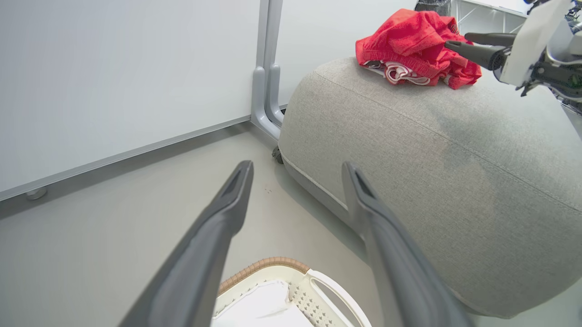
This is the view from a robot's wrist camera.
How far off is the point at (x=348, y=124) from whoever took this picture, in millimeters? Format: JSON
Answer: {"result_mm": 390}
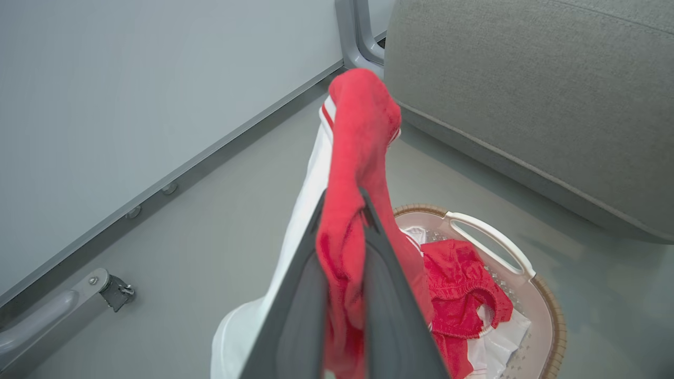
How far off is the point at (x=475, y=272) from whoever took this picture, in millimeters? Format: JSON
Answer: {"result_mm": 314}
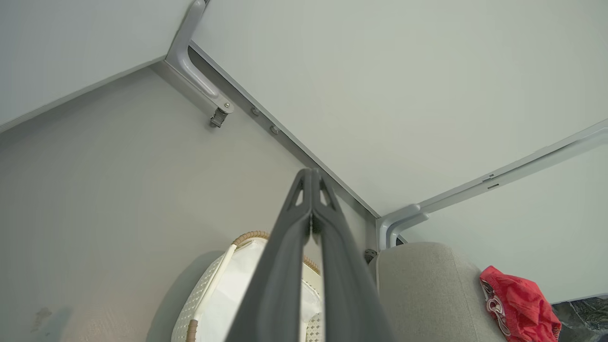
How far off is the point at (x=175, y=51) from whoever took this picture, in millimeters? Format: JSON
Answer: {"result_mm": 543}
